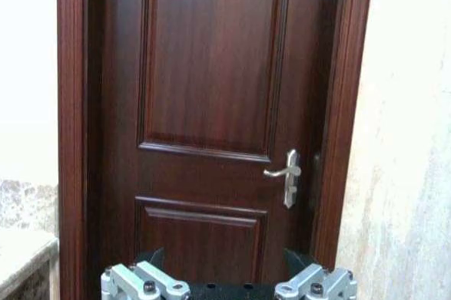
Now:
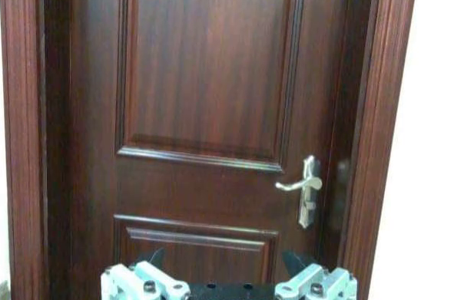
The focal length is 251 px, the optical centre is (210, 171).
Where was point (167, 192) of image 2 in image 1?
[178, 178]
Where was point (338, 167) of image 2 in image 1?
[314, 158]
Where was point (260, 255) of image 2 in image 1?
[253, 231]
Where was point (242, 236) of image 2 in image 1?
[238, 214]
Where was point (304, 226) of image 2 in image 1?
[288, 206]
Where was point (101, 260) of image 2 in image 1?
[124, 233]
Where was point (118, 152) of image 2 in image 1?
[139, 146]
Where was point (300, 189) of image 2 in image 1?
[284, 175]
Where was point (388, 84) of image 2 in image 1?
[349, 93]
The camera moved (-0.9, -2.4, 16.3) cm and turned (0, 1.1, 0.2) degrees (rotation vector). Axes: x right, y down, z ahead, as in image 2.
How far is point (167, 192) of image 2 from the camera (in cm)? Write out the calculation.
Match in image 1: (178, 178)
Lens distortion: small, but non-square pixels can throw off triangulation
Estimated depth ≈ 65.5 cm
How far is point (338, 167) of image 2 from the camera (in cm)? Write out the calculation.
Match in image 1: (314, 158)
Lens distortion: small
Without the rotation = (314, 158) rotated by (0, -1.1, -0.2) degrees = (308, 158)
Disparity in x = 308 - 338 = -30 px
Pixels from centre = 308 - 210 = 98 px
Depth = (focal length × move right - pixels from centre × move ahead) / disparity = (251 × (-0.9) - 98 × 16.3) / (-30) = (-225.9 - 1597.4) / (-30) = -1823.3 / (-30) = 60.8 cm
